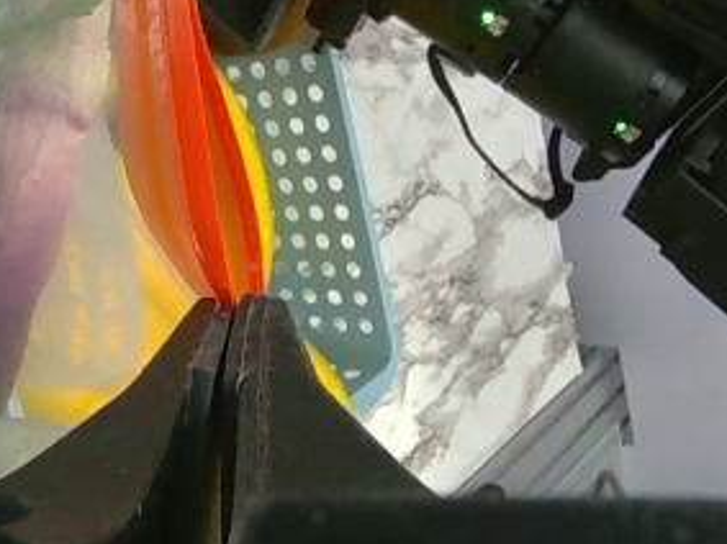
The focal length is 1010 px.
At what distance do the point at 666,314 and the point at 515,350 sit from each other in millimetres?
158

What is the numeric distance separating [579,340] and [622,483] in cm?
13.7

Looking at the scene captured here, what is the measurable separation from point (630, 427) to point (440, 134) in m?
0.368

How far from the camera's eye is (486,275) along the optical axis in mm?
736

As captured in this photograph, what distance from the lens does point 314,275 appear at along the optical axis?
1.676 ft

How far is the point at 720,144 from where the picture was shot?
1.019 feet

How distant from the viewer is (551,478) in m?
0.813

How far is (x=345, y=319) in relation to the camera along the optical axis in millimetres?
509

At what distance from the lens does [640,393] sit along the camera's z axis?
89.1 cm

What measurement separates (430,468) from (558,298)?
8.18 inches

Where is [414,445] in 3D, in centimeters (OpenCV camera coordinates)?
(3.2, 11.2, 67.1)

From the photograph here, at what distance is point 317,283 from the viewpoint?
512mm

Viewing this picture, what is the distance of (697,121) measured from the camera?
316mm

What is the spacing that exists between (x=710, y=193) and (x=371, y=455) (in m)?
0.251

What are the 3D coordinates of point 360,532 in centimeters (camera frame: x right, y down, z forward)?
(0.0, 0.8, 3.3)

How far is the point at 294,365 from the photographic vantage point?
11.2 cm

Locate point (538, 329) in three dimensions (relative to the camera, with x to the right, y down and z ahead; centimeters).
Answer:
(13.3, 4.3, 79.7)
